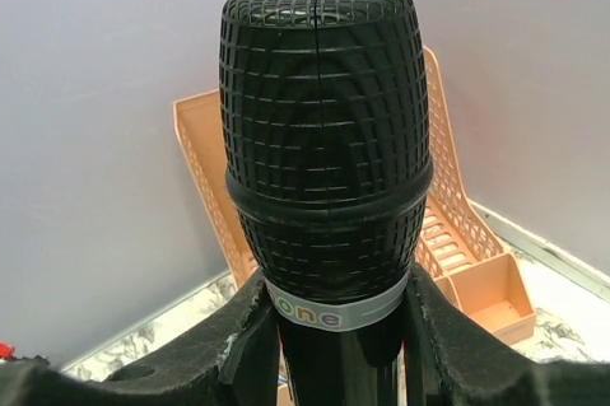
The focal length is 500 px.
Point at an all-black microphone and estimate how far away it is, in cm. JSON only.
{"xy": [325, 107], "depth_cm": 8.8}
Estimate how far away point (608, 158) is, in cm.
56.8
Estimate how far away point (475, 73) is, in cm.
67.0
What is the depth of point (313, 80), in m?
0.086
